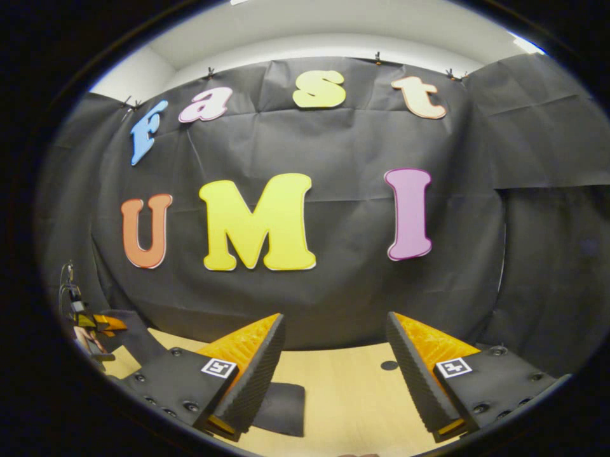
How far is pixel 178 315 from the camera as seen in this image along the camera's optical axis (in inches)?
24.43

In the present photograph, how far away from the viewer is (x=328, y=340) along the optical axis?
0.62 m

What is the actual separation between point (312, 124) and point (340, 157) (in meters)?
0.19

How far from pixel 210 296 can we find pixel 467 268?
935mm

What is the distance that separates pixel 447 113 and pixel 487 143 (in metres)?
0.23

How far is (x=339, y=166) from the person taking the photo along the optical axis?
0.62 meters

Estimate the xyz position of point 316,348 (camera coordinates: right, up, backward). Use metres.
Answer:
(0.023, -0.484, -0.619)

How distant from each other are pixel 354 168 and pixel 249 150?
1.194 feet

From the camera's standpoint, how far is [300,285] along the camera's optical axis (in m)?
0.60

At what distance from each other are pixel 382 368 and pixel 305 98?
1.12 m

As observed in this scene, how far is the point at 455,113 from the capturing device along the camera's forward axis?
573mm

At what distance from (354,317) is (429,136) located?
796 millimetres

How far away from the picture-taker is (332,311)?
60.6 cm

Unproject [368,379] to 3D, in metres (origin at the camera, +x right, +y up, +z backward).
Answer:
(0.158, -0.487, -0.411)

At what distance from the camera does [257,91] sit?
674mm

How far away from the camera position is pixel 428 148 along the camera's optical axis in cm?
58.3

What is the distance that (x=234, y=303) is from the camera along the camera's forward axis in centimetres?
61.3

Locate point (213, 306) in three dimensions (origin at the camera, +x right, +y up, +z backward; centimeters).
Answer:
(-32.9, -29.8, -61.8)
